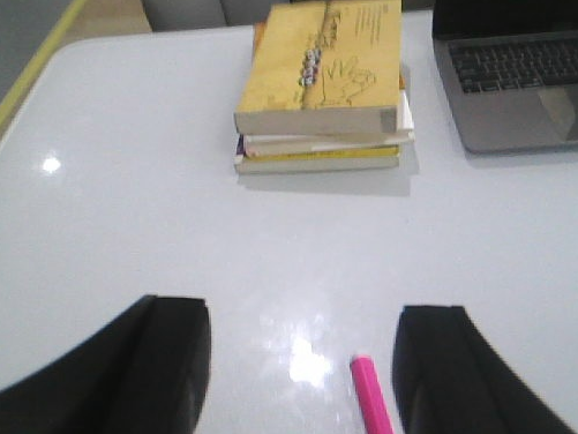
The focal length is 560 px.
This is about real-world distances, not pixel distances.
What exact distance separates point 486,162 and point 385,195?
100 millimetres

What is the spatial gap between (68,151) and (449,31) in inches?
17.30

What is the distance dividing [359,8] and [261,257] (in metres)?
0.312

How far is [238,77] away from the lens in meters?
0.656

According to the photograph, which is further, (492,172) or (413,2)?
(413,2)

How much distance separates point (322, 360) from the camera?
0.392m

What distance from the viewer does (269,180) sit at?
528 mm

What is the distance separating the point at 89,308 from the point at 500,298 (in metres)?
0.310

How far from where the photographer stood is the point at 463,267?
0.433m

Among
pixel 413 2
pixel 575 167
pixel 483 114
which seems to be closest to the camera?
pixel 575 167

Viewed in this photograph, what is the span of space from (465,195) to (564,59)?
0.765 feet

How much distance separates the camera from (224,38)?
72.6cm

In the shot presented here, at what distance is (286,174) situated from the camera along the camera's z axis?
0.531 m

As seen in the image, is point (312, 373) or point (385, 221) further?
point (385, 221)

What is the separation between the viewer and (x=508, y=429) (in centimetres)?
7.8

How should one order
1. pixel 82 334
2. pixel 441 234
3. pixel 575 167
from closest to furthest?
pixel 82 334
pixel 441 234
pixel 575 167

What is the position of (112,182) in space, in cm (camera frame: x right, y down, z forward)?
(-16.9, -3.3, 55.0)

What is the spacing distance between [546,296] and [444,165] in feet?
0.512

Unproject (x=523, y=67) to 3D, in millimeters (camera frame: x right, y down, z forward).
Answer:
(248, -158, 593)

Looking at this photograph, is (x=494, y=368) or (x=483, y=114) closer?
(x=494, y=368)

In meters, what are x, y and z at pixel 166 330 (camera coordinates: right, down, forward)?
(-0.022, 0.020, 0.103)

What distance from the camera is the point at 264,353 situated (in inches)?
15.79

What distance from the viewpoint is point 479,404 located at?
0.083 m
